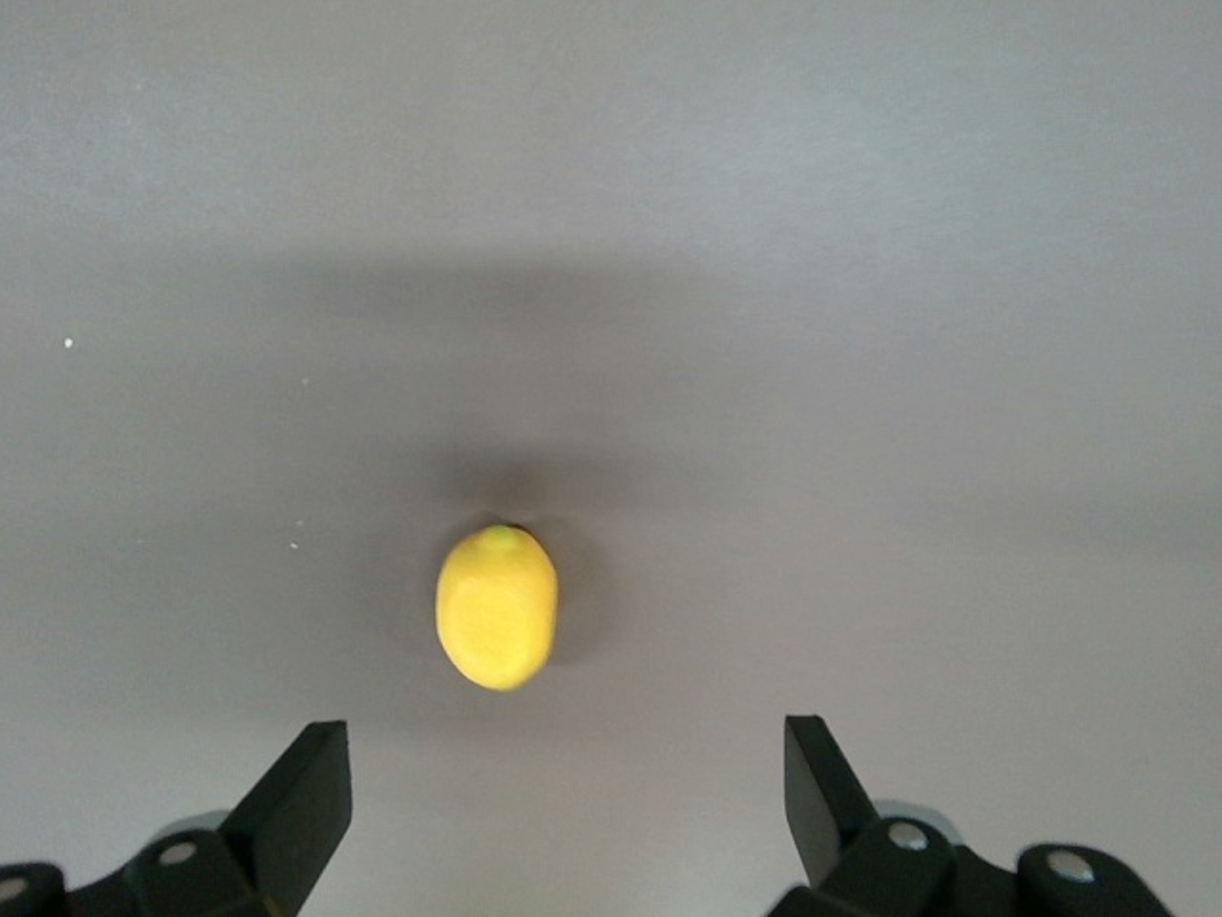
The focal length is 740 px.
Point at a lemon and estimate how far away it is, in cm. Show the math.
Location: (499, 591)
Endpoints: (496, 526), (496, 688)
Size in pixels = 688 − 526 = 162 px
Actual size ≈ 8.4 cm
Depth = focal length × actual size ÷ size in pixels = 740 × 8.4 ÷ 162 = 38.4 cm
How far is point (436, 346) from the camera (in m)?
0.383
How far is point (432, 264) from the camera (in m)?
0.371
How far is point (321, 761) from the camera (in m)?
0.135
